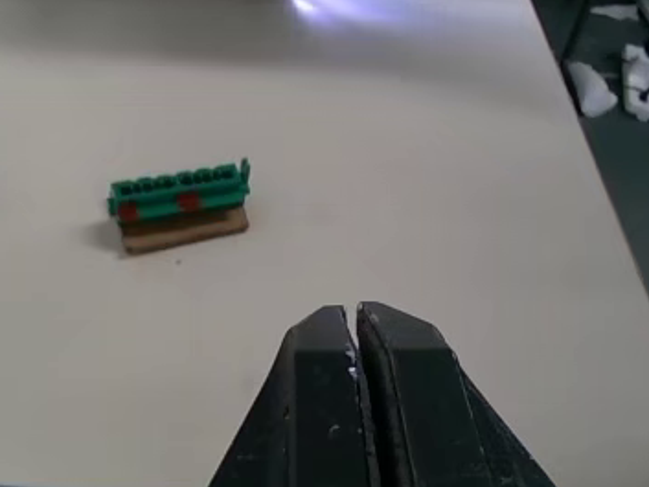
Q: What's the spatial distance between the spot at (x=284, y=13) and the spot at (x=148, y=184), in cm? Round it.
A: 12
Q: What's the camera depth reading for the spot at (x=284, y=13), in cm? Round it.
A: 31
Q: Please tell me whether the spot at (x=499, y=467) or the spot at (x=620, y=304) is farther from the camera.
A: spot at (x=620, y=304)
